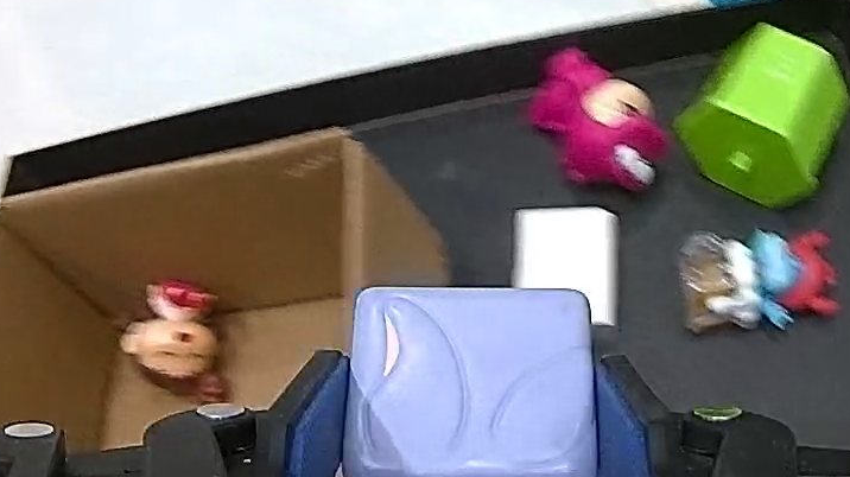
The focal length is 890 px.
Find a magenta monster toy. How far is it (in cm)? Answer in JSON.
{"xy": [602, 122], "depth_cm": 34.2}
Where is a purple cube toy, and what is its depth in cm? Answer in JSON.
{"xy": [470, 439], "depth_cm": 12.3}
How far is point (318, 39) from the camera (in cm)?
43.8
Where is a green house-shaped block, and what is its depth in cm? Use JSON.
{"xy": [760, 128], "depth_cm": 31.0}
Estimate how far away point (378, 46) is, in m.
0.428
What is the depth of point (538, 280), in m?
0.328
